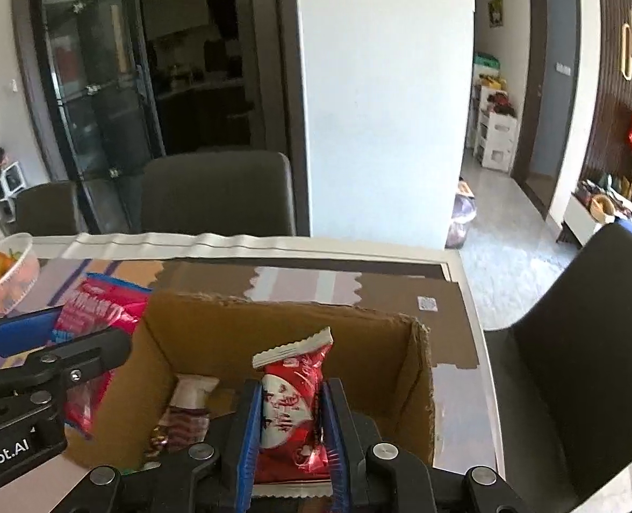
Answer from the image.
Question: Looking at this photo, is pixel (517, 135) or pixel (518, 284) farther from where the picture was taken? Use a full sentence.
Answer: Between pixel (518, 284) and pixel (517, 135), the one that lies farther from the camera is pixel (517, 135).

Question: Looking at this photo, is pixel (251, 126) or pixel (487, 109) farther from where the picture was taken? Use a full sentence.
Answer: Between pixel (487, 109) and pixel (251, 126), the one that lies farther from the camera is pixel (487, 109).

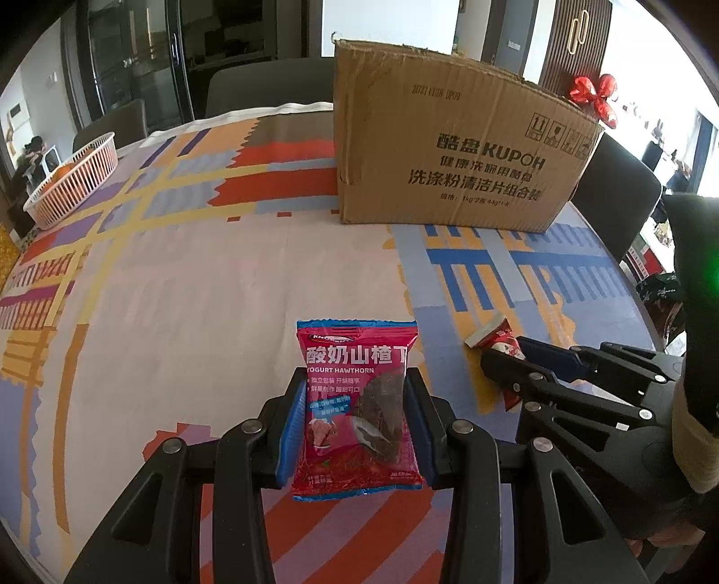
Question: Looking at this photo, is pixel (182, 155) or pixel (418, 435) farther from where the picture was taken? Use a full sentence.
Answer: Between pixel (418, 435) and pixel (182, 155), the one that lies farther from the camera is pixel (182, 155).

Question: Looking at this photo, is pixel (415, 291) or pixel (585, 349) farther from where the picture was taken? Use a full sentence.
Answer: Between pixel (585, 349) and pixel (415, 291), the one that lies farther from the camera is pixel (415, 291).

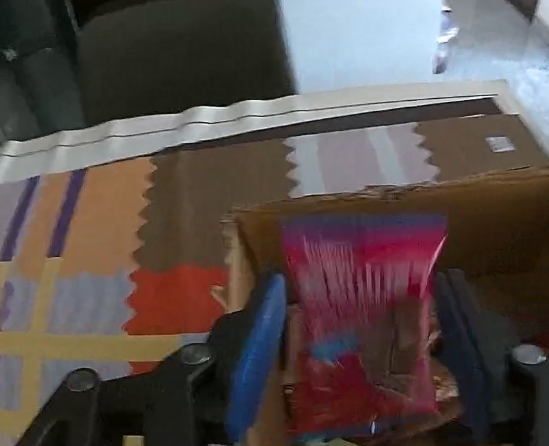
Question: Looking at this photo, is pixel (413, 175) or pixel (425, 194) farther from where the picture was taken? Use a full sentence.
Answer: Between pixel (425, 194) and pixel (413, 175), the one that lies farther from the camera is pixel (413, 175).

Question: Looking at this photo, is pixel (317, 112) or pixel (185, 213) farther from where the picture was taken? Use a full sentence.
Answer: Between pixel (185, 213) and pixel (317, 112), the one that lies farther from the camera is pixel (317, 112).

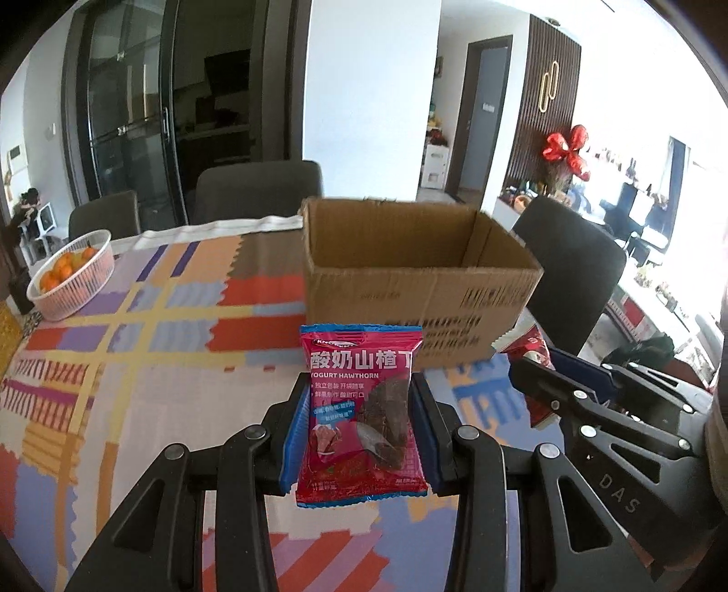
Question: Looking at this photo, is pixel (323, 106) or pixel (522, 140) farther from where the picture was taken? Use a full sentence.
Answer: Between pixel (522, 140) and pixel (323, 106), the one that lies farther from the camera is pixel (522, 140).

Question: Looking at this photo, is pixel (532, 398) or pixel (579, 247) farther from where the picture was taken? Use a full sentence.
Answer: Between pixel (579, 247) and pixel (532, 398), the one that lies farther from the camera is pixel (579, 247).

